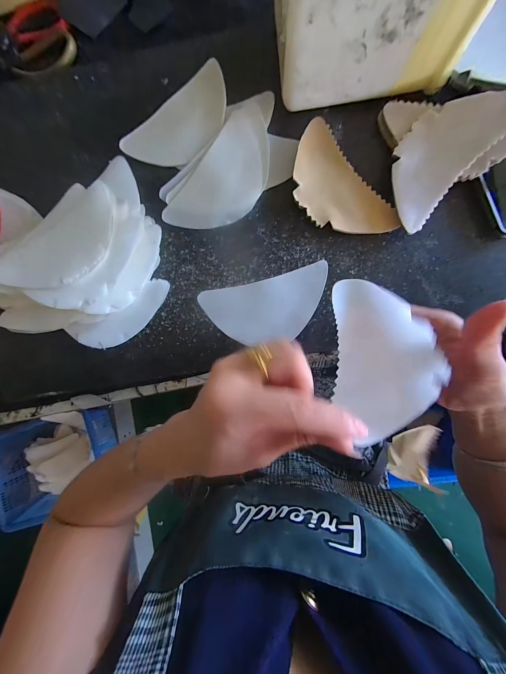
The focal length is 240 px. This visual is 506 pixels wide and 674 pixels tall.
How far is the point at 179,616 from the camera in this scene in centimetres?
15.1

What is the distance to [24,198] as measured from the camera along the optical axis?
0.297 meters

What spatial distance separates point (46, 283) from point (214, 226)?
184 mm

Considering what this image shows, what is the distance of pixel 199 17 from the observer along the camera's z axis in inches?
11.83

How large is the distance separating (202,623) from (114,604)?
0.091 meters

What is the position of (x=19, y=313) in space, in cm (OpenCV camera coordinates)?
(-26.0, -2.6, 26.3)

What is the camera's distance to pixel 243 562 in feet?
0.539

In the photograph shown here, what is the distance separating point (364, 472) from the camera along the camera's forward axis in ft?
1.053

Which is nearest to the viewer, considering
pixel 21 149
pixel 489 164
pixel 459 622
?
pixel 459 622

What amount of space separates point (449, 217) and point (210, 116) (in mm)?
299

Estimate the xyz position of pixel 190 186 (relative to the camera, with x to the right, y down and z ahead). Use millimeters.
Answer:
(-73, -176, 276)

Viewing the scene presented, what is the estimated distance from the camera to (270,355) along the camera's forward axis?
0.138m

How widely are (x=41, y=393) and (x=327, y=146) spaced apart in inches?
17.20

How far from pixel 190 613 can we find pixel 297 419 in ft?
0.497

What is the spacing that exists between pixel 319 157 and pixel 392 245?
12.7cm

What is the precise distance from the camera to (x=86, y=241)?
0.830 ft

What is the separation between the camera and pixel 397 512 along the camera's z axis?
0.240 m

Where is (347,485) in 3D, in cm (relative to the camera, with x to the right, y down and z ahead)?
(10.9, 17.2, 27.3)

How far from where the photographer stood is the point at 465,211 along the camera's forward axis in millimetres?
260

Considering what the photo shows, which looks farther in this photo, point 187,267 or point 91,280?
point 187,267

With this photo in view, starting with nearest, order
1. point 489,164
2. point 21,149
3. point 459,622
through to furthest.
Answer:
1. point 459,622
2. point 489,164
3. point 21,149

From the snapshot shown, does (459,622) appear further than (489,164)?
No

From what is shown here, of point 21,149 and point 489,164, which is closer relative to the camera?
point 489,164
